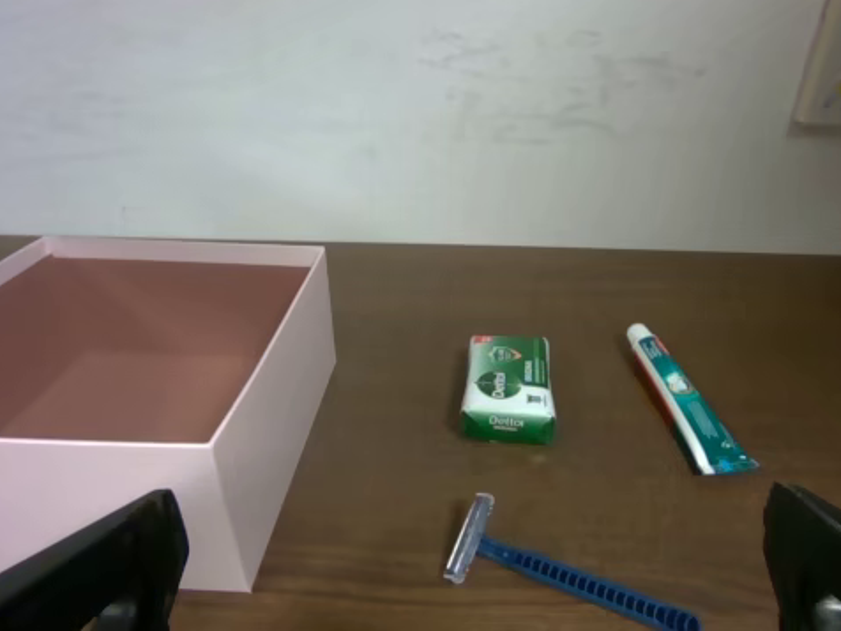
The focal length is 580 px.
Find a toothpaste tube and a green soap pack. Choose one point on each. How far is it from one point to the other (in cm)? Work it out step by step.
Toothpaste tube: pixel (718, 456), depth ≈ 33.5 cm
Green soap pack: pixel (509, 403), depth ≈ 34.7 cm
Gap in the image plane ≈ 12.5 cm
Depth gap = 34.7 − 33.5 = 1.2 cm
Total distance = √(gap in the image plane² + depth gap²) = √(12.5² + 1.2²) = 12.6 cm
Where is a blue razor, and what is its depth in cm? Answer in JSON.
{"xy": [557, 575], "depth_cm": 27.0}
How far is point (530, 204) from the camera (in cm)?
60.8
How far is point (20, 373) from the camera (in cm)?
36.9
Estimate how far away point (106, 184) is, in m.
0.603
